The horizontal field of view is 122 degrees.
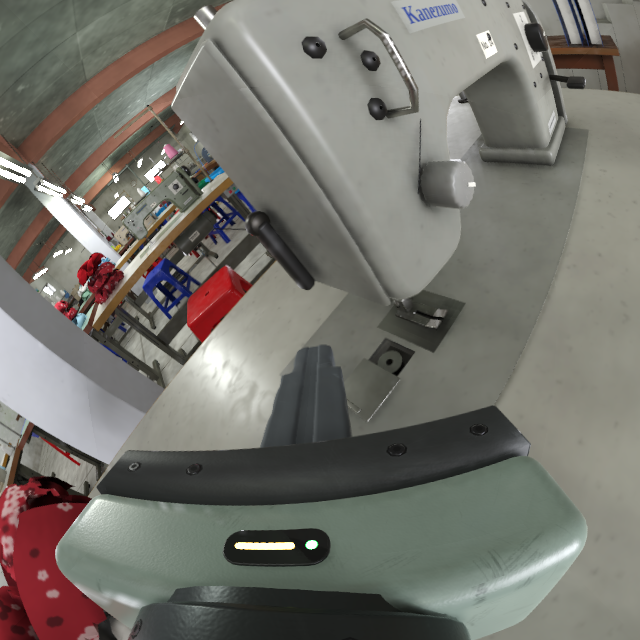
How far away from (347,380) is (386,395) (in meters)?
0.038

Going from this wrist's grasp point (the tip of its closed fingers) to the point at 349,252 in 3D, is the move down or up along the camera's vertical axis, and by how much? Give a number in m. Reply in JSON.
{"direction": "up", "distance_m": 0.057}

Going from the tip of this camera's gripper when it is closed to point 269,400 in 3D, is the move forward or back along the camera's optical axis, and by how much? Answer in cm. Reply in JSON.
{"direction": "forward", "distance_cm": 8.7}

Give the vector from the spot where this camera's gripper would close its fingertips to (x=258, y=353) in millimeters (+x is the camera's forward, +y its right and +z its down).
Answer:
(141, -66, 10)

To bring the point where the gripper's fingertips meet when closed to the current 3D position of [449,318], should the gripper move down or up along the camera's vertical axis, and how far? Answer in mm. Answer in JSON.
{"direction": "up", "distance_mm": 28}

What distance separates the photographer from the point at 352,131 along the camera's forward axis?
0.325 ft

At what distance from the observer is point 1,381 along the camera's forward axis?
0.377 m

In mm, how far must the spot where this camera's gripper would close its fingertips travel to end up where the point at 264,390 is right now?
119

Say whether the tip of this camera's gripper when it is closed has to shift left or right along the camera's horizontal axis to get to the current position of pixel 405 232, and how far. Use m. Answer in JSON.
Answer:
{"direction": "right", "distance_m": 0.041}

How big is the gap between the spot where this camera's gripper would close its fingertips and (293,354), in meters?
0.112

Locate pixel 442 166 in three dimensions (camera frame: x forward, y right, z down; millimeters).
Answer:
(115, 55, -69)

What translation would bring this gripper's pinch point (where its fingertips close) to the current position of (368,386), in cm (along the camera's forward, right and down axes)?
(3.7, 3.8, 2.3)

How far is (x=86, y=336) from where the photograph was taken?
0.658m

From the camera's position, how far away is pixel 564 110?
0.259 metres

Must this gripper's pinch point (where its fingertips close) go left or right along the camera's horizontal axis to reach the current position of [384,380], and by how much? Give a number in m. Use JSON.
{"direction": "right", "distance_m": 0.050}

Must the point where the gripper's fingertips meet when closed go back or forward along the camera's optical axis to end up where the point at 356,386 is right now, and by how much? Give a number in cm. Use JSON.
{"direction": "forward", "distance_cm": 4.3}

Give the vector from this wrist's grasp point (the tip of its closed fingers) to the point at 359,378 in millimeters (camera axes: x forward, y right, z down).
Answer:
(46, 33, 18)

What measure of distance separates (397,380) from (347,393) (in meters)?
0.041

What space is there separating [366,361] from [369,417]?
0.049 meters

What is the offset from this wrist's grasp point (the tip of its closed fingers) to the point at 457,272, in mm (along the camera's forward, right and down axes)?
(58, 122, -69)
